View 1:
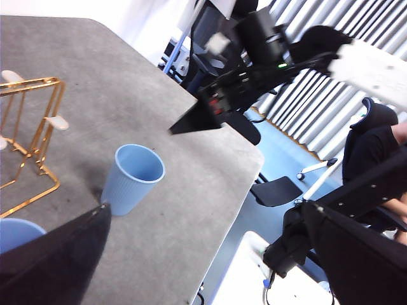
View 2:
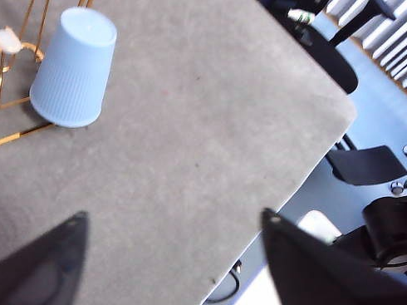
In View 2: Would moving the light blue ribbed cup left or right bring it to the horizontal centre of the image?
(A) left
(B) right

(B)

